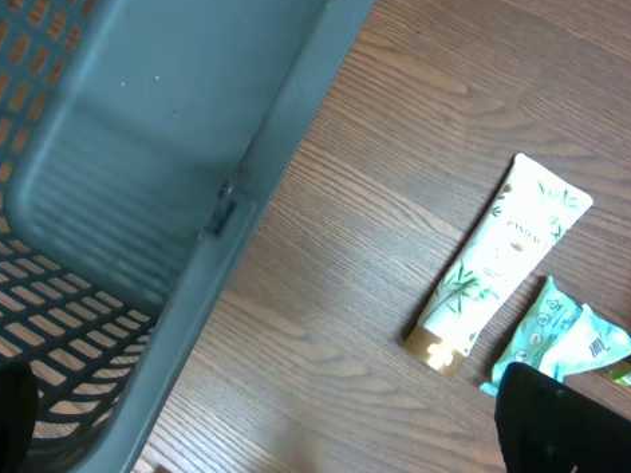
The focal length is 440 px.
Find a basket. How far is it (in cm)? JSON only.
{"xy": [68, 125], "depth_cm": 46.4}
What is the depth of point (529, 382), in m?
0.083
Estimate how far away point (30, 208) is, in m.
0.465
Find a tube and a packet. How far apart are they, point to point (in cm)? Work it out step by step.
Tube: pixel (540, 205), depth ≈ 39.0 cm
Packet: pixel (567, 341), depth ≈ 36.6 cm
Difference in the image plane ≈ 11.7 cm
Depth difference = 39.0 - 36.6 = 2.4 cm
Distance = √(difference in the image plane² + depth difference²) = √(11.7² + 2.4²) = 11.9 cm
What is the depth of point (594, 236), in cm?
40.0
